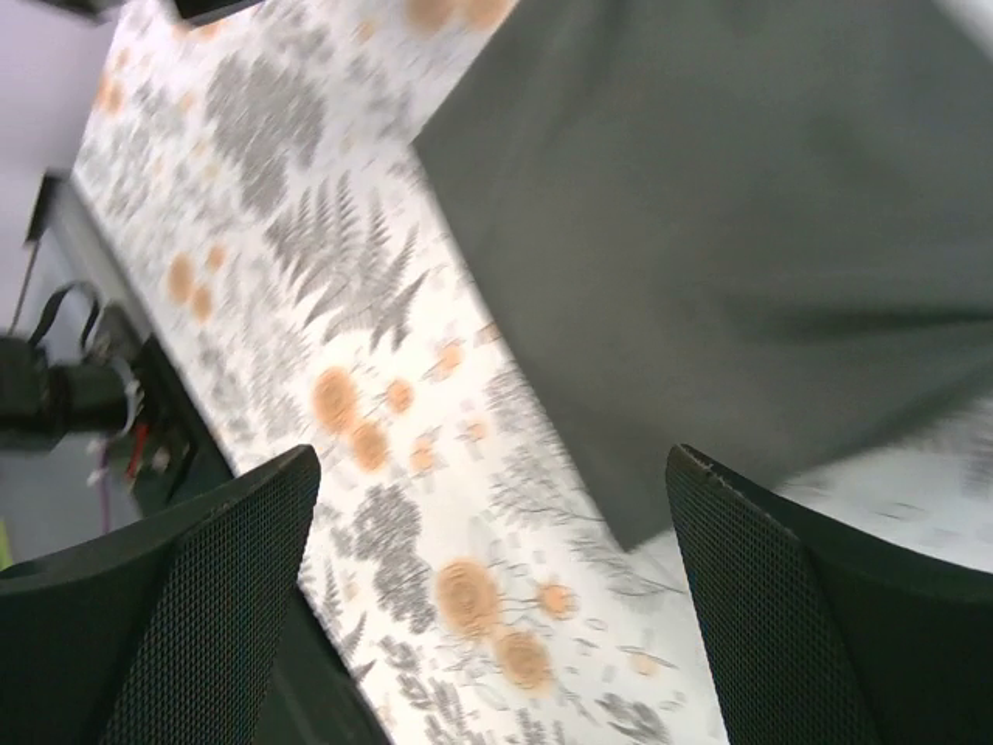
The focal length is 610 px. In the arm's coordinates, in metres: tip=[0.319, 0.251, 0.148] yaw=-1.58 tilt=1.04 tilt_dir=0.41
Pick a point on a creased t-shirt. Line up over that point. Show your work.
Creased t-shirt: at (719, 208)
Going straight down, the gripper lands at: (669, 435)
Error right in the picture ≈ 0.023 m
Error up in the picture ≈ 0.091 m
Picture right, in the arm's axes = (cos(yaw), sin(yaw)) = (cos(-1.58), sin(-1.58)) = (-0.009, -1.000)
Picture up, in the arm's axes = (-sin(yaw), cos(yaw)) = (1.000, -0.009)
Move = error right · picture right + error up · picture up = 0.023 · (-0.009, -1.000) + 0.091 · (1.000, -0.009) = (0.091, -0.024) m
Target = tip + move = (0.319, 0.251) + (0.091, -0.024) = (0.410, 0.227) m
Distance to move = √(0.091² + (-0.024)²) = 0.094 m
Lined up before the move (within 0.02 m)? 0.094 ≥ 0.02, so no
